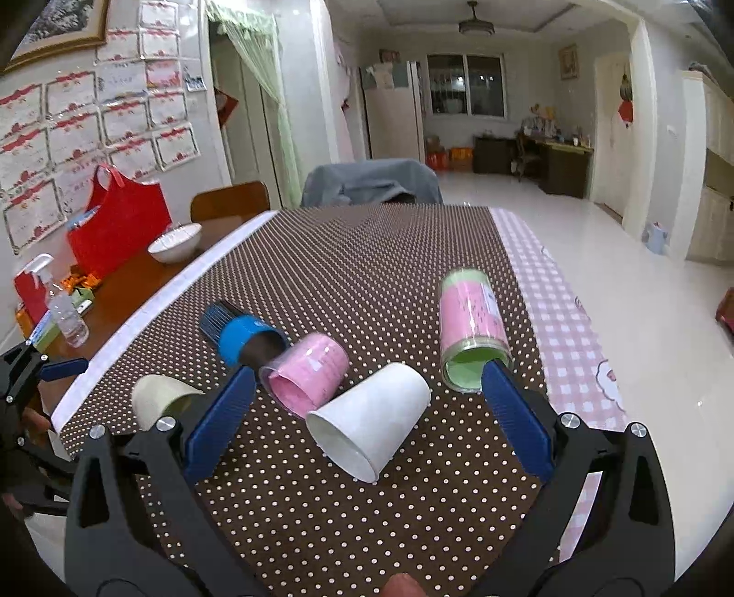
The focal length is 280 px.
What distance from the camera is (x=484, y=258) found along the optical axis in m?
0.463

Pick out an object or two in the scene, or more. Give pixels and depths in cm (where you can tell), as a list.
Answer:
- spray bottle (62, 302)
- brown dotted tablecloth (367, 256): 51.1 cm
- white paper cup (369, 420): 17.8 cm
- pink checked cloth (564, 321): 31.0 cm
- white bowl (174, 243)
- grey cover (371, 182): 97.7 cm

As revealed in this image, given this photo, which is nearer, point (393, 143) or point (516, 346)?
point (516, 346)

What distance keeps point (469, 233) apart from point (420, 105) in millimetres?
3418

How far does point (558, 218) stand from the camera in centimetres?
237.7

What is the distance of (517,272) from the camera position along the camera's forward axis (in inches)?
16.49

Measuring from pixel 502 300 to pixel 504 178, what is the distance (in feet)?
13.765

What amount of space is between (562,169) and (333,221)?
3603mm

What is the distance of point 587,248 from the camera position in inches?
72.04

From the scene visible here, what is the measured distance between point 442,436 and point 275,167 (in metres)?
2.504

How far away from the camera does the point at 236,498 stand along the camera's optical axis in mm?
173

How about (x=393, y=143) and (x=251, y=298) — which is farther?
(x=393, y=143)

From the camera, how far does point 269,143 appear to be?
2.129 meters

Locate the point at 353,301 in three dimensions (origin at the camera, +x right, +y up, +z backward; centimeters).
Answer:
(-2.1, -2.6, -40.2)

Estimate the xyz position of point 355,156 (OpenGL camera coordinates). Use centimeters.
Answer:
(-14.3, 140.7, -293.1)

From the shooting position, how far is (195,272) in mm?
547

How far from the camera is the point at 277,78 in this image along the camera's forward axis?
181.3 centimetres

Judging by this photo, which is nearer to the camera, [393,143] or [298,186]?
[298,186]
